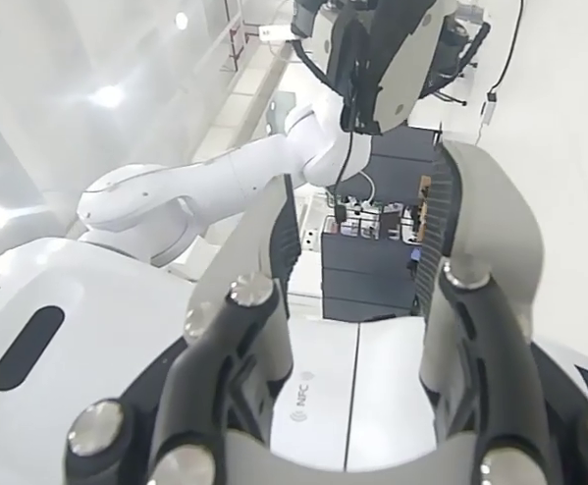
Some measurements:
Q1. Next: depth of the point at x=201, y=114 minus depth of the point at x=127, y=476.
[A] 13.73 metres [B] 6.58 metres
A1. B

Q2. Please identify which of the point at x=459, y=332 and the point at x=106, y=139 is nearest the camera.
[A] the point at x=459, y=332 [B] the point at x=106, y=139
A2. A

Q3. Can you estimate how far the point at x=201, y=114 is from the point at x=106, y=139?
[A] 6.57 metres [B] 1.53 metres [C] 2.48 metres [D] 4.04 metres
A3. B

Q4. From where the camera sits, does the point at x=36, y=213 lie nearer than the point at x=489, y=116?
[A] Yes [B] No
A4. B

